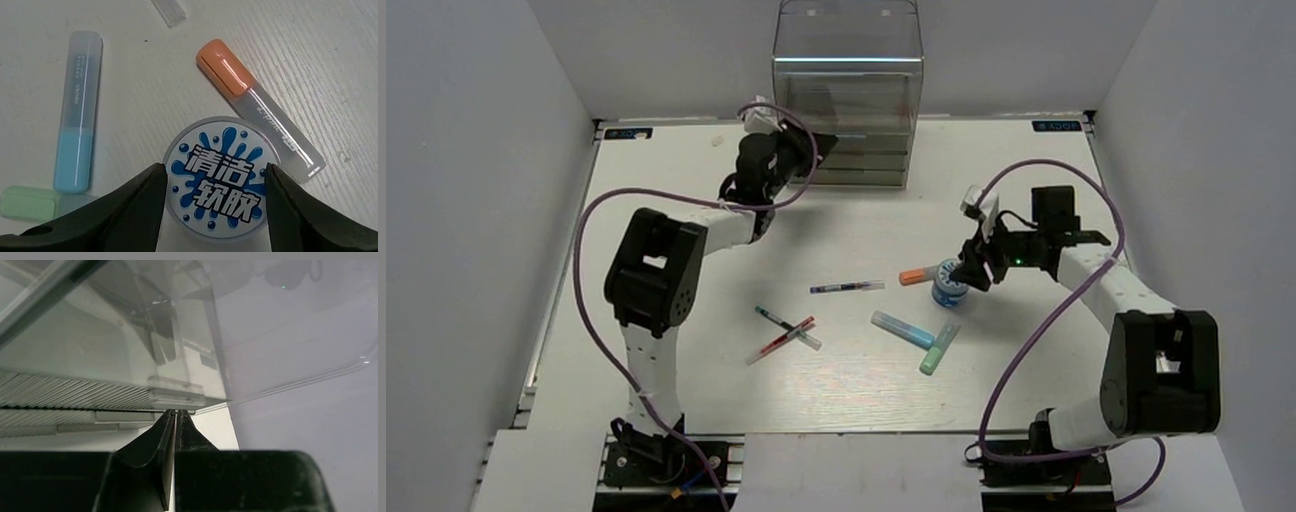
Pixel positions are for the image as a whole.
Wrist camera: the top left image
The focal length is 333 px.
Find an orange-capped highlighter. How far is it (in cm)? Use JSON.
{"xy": [258, 110], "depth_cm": 22.6}
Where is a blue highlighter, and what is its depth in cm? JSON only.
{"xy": [76, 126], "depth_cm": 23.3}
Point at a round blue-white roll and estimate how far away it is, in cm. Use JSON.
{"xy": [220, 177], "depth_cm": 16.7}
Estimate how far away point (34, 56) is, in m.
0.26
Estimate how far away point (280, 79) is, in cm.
23.9
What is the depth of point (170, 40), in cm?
24.9
